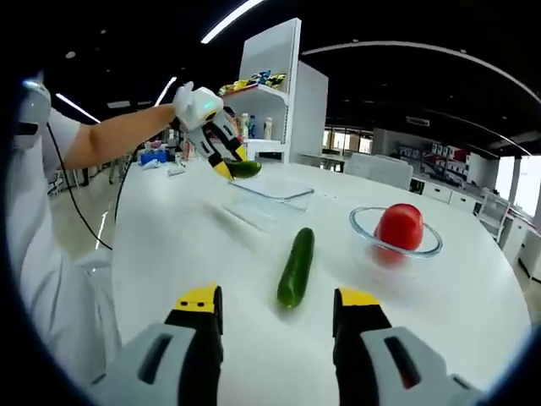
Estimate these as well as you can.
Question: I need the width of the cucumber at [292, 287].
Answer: I'd say 2.8 cm.

